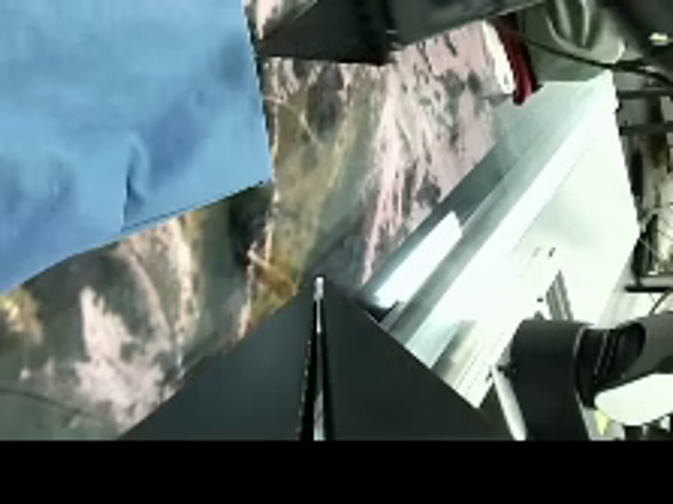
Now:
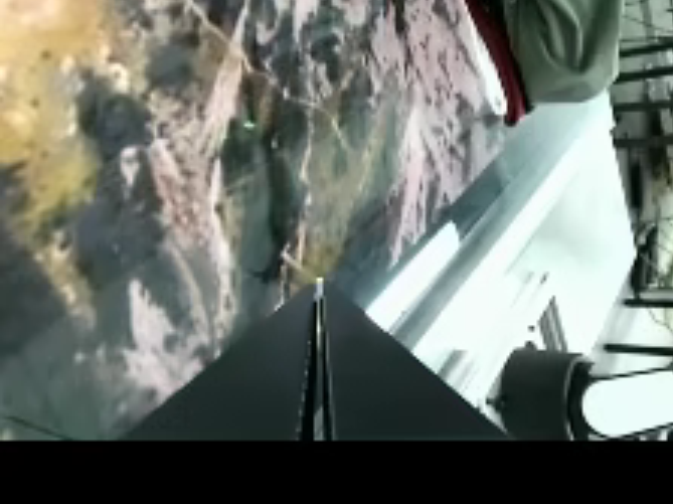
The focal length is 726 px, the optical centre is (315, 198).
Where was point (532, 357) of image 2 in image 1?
[541, 327]
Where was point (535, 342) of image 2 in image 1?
[543, 313]
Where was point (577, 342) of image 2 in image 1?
[583, 316]
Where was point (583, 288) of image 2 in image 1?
[588, 264]
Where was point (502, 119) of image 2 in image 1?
[511, 97]
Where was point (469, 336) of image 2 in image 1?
[480, 306]
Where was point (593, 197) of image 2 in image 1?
[597, 176]
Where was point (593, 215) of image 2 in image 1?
[597, 194]
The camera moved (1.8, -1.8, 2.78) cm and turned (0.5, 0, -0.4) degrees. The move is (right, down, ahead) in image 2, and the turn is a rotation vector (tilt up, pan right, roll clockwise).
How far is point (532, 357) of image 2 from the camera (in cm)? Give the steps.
Match in image 1: (541, 327)
Lens distortion: small
With the camera's turn undone = (541, 327) rotated by (-0.5, 0, 0.4) degrees = (540, 335)
Disparity in y = 335 - 357 = -22 px
Pixels from centre = 335 - 198 = 137 px
Depth = (focal length · move down - pixels from centre · move ahead) / disparity = (726 · (-1.8) - 137 · 2.78) / (-22) = (-1306.8 - 380.86) / (-22) = -1687.66 / (-22) = 76.7 cm
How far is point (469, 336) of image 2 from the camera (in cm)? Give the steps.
Match in image 1: (480, 306)
Lens distortion: small
With the camera's turn undone = (480, 306) rotated by (-0.5, 0, 0.4) degrees = (479, 314)
Disparity in y = 314 - 336 = -22 px
Pixels from centre = 314 - 198 = 116 px
Depth = (focal length · move down - pixels from centre · move ahead) / disparity = (726 · (-1.8) - 116 · 2.78) / (-22) = (-1306.8 - 322.48) / (-22) = -1629.28 / (-22) = 74.1 cm
